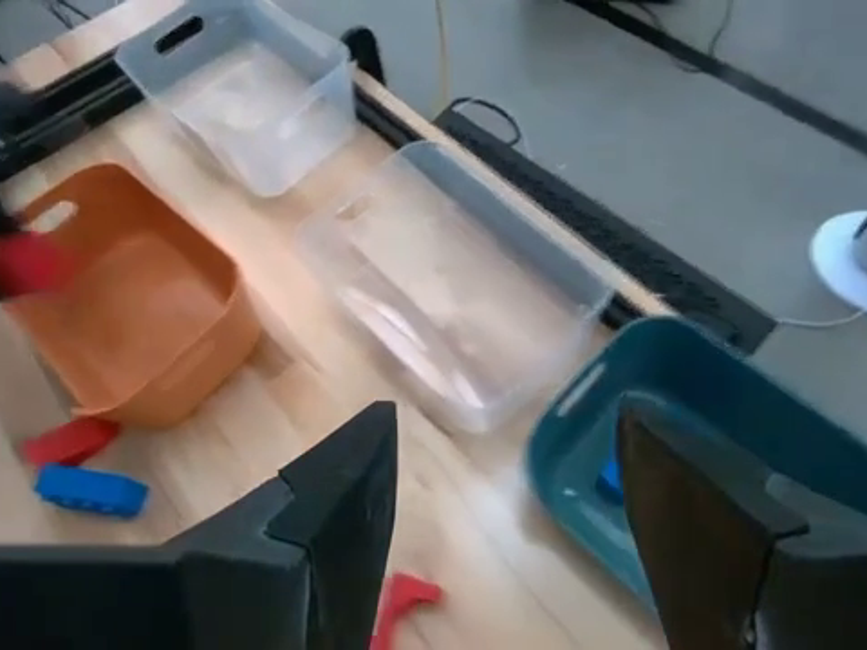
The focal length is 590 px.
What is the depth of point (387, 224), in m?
0.52
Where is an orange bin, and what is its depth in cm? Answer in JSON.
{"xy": [149, 331], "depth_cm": 47.9}
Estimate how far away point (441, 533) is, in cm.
38.9
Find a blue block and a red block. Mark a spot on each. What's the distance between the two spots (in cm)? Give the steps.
Blue block: pixel (103, 493), depth ≈ 38.9 cm
Red block: pixel (24, 262), depth ≈ 38.3 cm
Gap in the image plane ≈ 16.2 cm
Depth gap = 38.9 - 38.3 = 0.6 cm
Distance = sqrt(gap in the image plane^2 + depth gap^2) = sqrt(16.2^2 + 0.6^2) = 16.2 cm
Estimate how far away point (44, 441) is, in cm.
42.3
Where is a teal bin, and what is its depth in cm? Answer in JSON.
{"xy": [665, 369], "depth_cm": 39.4}
